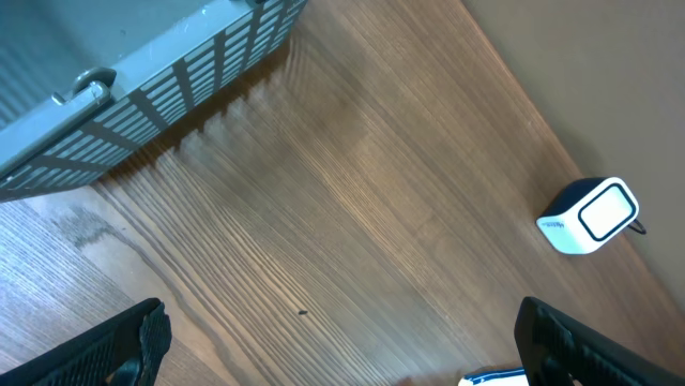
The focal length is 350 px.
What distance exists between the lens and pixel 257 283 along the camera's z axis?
0.459 metres

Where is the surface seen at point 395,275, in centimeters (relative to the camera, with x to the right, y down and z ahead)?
(7.8, 12.1, 51.9)

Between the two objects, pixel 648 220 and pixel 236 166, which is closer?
pixel 236 166

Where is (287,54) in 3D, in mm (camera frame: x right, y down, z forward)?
(-78, -194, 481)

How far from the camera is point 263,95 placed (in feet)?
1.541

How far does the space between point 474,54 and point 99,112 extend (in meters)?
0.545

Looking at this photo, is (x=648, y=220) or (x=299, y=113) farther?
(x=648, y=220)

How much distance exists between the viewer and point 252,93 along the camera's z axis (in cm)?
46.5

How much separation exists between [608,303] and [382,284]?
1.524 ft

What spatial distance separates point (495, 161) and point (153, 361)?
58.4 cm

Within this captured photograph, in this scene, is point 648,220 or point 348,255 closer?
point 348,255

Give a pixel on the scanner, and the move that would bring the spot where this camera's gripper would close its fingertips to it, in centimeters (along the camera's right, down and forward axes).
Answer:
[589,214], offset (39.2, 0.0, 45.2)

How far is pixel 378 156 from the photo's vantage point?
0.517 m

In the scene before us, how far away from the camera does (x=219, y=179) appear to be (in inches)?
17.70

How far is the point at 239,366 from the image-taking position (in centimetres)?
44.9

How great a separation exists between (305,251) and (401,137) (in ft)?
0.730

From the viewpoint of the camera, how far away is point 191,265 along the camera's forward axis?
1.430 feet

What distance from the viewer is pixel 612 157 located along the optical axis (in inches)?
23.23
